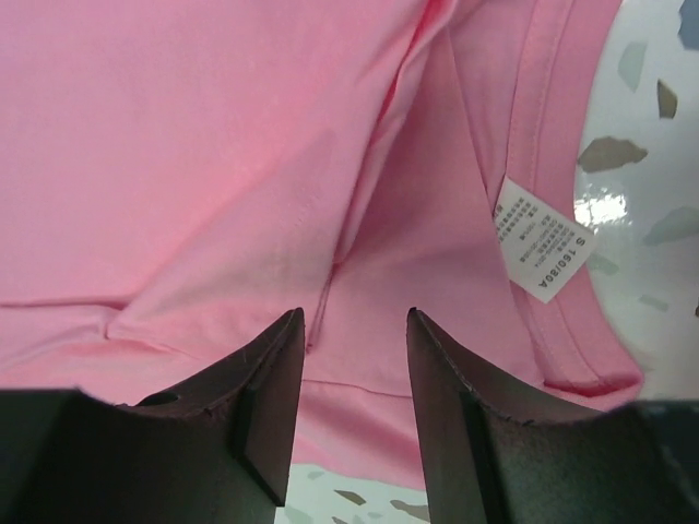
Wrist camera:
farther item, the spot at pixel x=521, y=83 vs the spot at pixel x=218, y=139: the spot at pixel x=218, y=139
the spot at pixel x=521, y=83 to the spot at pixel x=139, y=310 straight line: 199 millimeters
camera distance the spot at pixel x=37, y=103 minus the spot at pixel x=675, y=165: 54 millimeters
